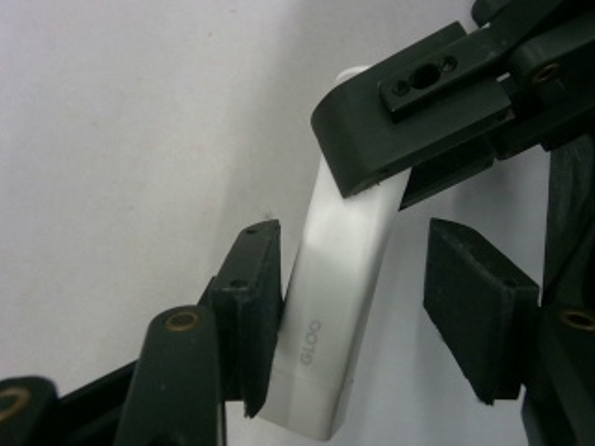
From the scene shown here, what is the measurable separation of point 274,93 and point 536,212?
12.0cm

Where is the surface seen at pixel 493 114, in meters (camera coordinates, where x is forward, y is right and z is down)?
(0.079, 0.040, -0.022)

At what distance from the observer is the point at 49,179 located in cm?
15.6

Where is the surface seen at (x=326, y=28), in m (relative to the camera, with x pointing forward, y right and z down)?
(0.177, 0.013, -0.086)

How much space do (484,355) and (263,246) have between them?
48 millimetres

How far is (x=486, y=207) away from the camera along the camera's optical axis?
16.2cm

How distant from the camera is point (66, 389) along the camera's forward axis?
0.463 ft

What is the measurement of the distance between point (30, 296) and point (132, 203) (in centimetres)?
4.7

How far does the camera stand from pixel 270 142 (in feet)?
0.537

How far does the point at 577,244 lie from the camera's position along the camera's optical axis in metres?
0.237

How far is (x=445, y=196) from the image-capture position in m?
0.162

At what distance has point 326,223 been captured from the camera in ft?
0.322

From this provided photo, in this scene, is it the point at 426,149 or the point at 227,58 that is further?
the point at 227,58

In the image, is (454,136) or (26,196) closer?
(454,136)

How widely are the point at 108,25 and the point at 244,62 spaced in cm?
5.8

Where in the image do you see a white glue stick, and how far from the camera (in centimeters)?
[337,287], 9.7 centimeters

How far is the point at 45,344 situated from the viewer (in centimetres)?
14.4

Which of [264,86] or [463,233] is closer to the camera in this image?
[463,233]
